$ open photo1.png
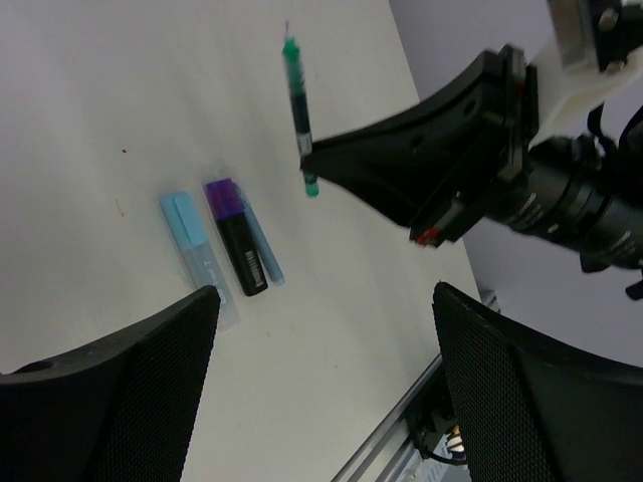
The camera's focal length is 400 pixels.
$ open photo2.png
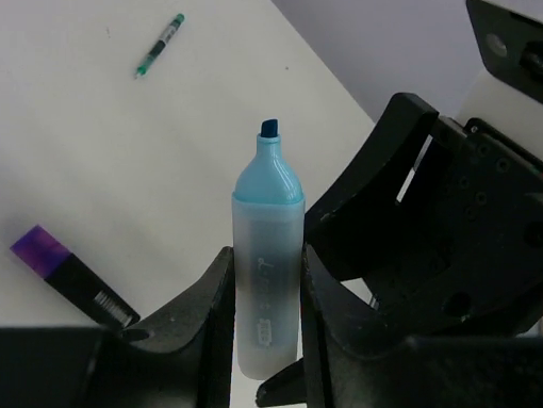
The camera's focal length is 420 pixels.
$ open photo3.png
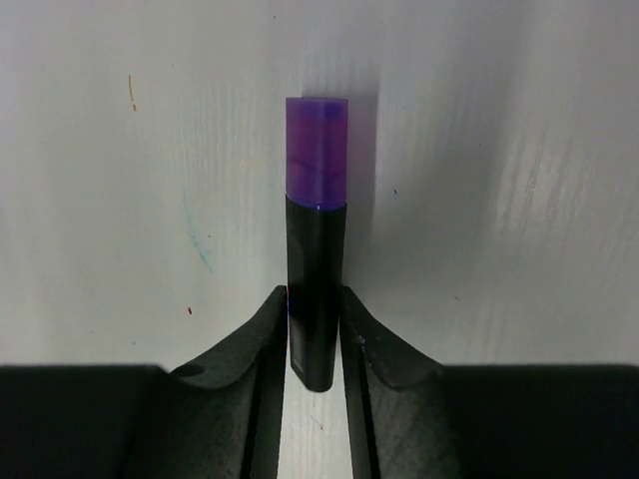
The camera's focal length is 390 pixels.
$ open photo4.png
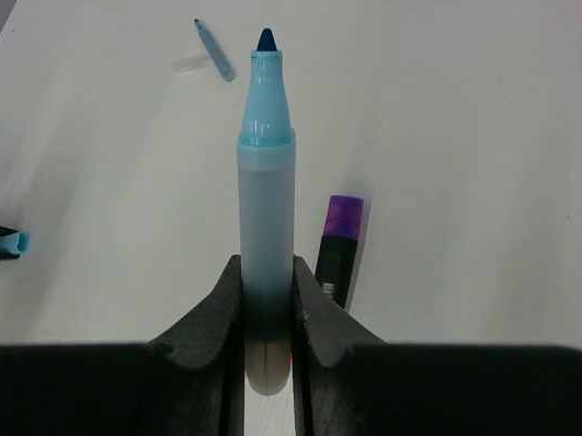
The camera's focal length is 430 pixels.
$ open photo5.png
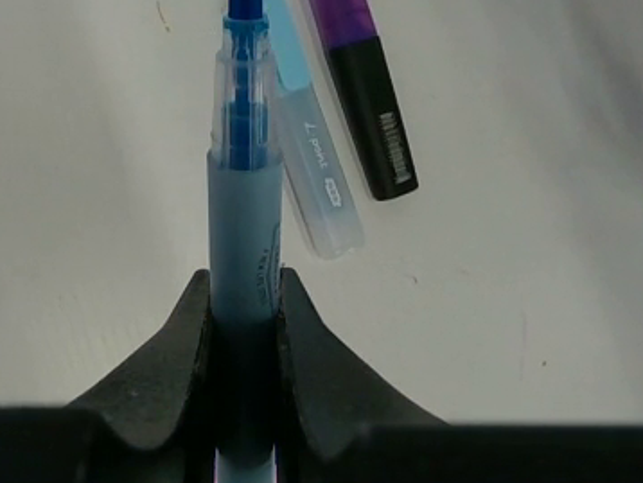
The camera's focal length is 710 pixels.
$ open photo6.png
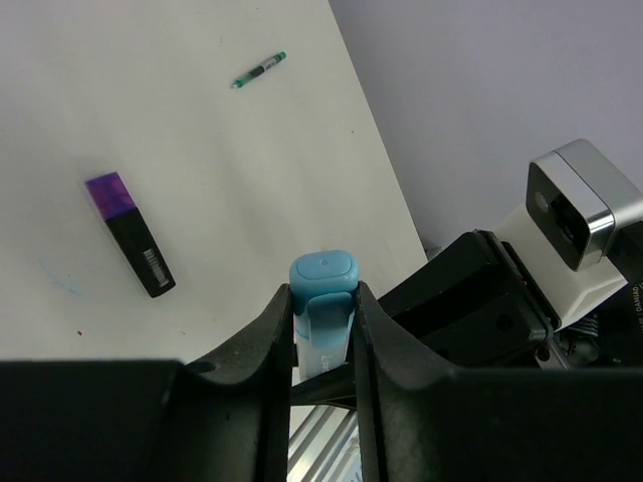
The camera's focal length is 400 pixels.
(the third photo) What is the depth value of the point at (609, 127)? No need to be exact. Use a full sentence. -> The point at (609, 127) appears at a camera distance of 106 millimetres.
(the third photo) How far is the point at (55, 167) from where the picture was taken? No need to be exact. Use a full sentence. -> The estimated depth of the point at (55, 167) from the camera is 180 millimetres.
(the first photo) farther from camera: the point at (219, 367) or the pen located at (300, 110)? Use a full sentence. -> In terms of distance to the camera, between the point at (219, 367) and the pen located at (300, 110) the larger belongs to the point at (219, 367).
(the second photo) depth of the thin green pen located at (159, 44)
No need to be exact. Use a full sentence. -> The depth at the thin green pen located at (159, 44) is 450 millimetres.
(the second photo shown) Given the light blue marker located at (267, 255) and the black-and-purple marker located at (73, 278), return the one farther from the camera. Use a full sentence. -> Of the light blue marker located at (267, 255) and the black-and-purple marker located at (73, 278), the one with the larger depth is the black-and-purple marker.
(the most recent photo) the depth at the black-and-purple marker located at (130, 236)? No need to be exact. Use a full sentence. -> The range from the camera to the black-and-purple marker located at (130, 236) is 312 millimetres.
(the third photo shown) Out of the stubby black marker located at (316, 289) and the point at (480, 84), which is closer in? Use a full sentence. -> Depth-wise, of the stubby black marker located at (316, 289) and the point at (480, 84), the nearer is the point at (480, 84).
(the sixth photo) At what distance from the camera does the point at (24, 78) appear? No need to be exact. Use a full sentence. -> Looking through the camera, the point at (24, 78) is about 288 millimetres away.
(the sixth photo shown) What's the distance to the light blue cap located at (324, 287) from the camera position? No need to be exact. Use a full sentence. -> In camera coordinates, the light blue cap located at (324, 287) has a depth of 132 millimetres.
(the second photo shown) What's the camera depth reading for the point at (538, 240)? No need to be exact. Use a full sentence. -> From the lens, the point at (538, 240) is about 125 millimetres away.
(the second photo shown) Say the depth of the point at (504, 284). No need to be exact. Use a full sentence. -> The point at (504, 284) lies at roughly 129 millimetres from the camera.
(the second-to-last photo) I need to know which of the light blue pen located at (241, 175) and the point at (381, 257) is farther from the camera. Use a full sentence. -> Of the light blue pen located at (241, 175) and the point at (381, 257), the one farther from the camera is the point at (381, 257).
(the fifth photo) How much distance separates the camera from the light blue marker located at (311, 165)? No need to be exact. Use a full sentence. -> The depth of the light blue marker located at (311, 165) is 299 millimetres.
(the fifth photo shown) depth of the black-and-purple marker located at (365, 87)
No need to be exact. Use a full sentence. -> Seen from the camera, the black-and-purple marker located at (365, 87) lies at a depth of 315 millimetres.
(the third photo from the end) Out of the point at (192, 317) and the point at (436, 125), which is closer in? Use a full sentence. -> Looking at the point at (192, 317) and the point at (436, 125), what sits nearer the lens is the point at (192, 317).
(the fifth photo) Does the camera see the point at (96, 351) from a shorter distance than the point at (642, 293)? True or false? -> true
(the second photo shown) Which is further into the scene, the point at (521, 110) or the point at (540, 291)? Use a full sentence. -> Between the point at (521, 110) and the point at (540, 291), the more distant from the lens is the point at (521, 110).
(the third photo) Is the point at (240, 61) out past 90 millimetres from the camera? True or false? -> true
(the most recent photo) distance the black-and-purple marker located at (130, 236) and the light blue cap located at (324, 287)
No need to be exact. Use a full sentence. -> Measured in 3D, the distance from the black-and-purple marker located at (130, 236) to the light blue cap located at (324, 287) is 239 millimetres.
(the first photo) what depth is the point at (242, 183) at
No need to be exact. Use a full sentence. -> The point at (242, 183) has a depth from the camera of 376 millimetres.
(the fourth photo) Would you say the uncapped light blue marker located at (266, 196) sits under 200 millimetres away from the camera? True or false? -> true
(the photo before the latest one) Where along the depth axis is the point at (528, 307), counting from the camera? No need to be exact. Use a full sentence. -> The distance between the lens and the point at (528, 307) is 384 millimetres.
